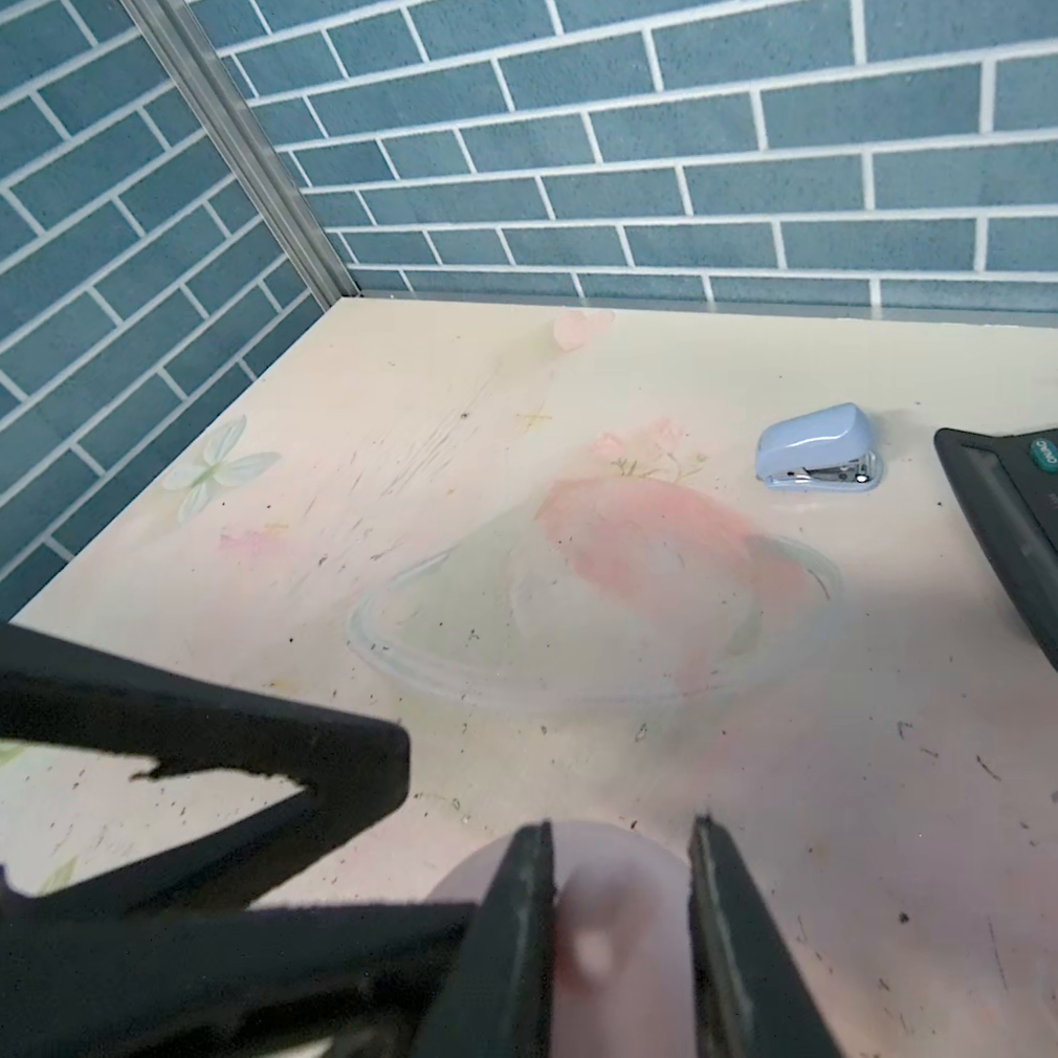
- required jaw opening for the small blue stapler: 57 millimetres
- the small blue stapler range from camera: 359 millimetres
